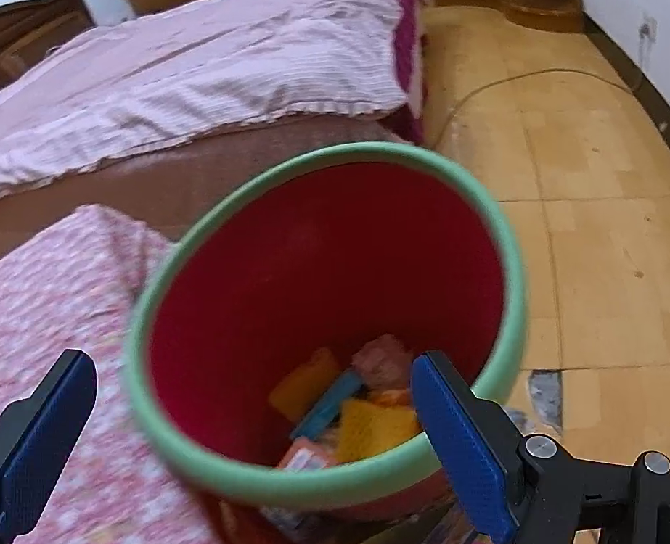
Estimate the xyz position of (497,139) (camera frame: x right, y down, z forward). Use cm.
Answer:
(53.8, -41.0, 134.3)

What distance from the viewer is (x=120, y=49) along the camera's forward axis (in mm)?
1667

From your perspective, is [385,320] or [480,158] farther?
[480,158]

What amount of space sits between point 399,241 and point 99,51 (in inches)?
85.77

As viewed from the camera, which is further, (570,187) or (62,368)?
(570,187)

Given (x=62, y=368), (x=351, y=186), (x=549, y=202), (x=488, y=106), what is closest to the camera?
(x=62, y=368)

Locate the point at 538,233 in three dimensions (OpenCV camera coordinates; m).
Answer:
(0.509, -0.085, 1.034)

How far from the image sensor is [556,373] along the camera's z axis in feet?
2.536

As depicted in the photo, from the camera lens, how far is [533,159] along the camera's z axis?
1.231m

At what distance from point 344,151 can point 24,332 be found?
30.8 centimetres

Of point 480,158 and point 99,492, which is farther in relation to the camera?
point 480,158

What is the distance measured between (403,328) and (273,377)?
5.40 inches

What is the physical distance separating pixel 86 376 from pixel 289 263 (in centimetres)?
27.5

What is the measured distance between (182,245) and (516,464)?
0.950 feet

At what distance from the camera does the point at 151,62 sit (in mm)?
1234

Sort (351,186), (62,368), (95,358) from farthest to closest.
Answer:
(351,186) > (95,358) > (62,368)

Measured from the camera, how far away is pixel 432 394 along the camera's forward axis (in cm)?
10.6

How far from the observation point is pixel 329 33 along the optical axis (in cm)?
76.7

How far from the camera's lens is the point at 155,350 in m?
0.273

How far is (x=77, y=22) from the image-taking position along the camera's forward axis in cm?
230.8

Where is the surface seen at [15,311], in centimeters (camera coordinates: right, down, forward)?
(-29.6, 4.4, 34.4)

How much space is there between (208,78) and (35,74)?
5.620ft

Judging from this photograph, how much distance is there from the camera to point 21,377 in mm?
278
